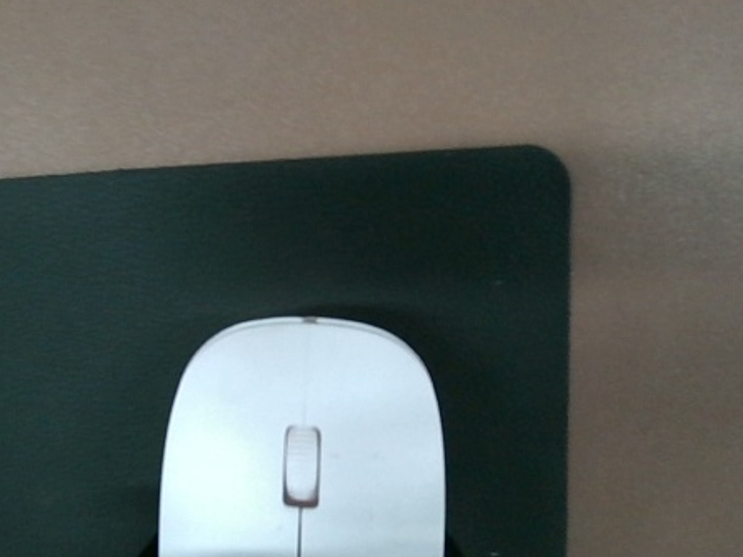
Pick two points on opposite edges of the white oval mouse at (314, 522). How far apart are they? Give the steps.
Actual size ~ 5.4 cm
Edge pixels: (160, 522), (443, 522)
Size in the image = 443 - 160 = 283 px
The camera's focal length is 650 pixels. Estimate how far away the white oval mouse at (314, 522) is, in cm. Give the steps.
Depth = focal length * actual size / size in the image = 650 * 5.4 / 283 = 12.4 cm
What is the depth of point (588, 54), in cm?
15.2
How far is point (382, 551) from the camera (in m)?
0.122
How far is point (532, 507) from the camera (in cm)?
17.4
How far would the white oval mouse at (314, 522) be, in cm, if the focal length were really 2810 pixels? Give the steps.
Depth = focal length * actual size / size in the image = 2810 * 5.4 / 283 = 53.6 cm
